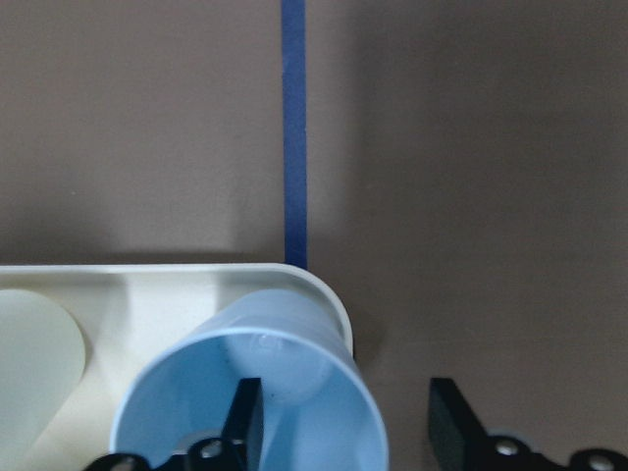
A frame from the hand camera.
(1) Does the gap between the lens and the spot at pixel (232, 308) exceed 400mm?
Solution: No.
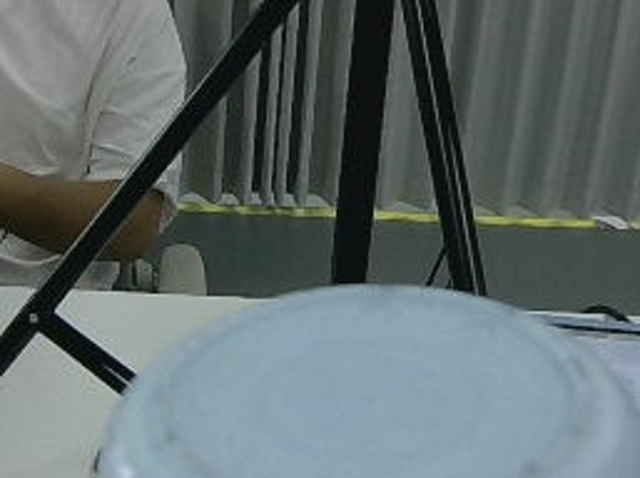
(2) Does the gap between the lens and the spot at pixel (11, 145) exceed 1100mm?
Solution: Yes.
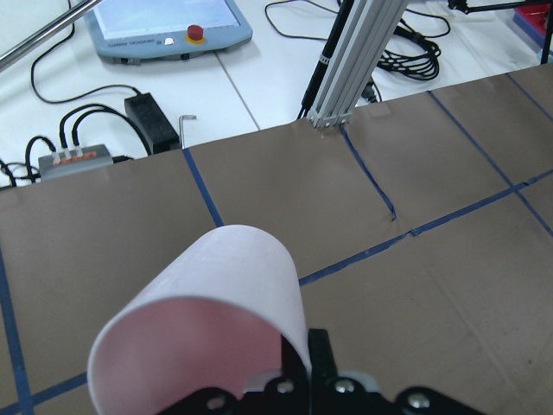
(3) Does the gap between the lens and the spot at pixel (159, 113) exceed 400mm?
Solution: Yes.
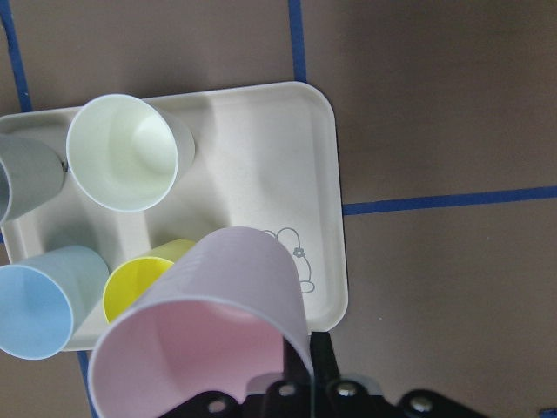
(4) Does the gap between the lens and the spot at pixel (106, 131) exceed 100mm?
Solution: Yes.
